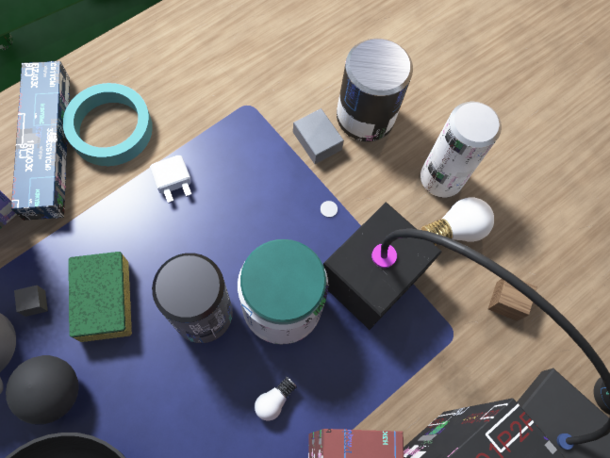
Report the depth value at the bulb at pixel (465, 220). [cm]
65.5 centimeters
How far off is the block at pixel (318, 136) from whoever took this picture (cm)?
70.5 centimeters
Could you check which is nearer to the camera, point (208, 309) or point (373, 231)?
point (208, 309)
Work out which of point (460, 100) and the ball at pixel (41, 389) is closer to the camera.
the ball at pixel (41, 389)
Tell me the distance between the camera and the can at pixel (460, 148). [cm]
60.0 centimeters
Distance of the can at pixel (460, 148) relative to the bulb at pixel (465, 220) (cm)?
9.3 centimeters
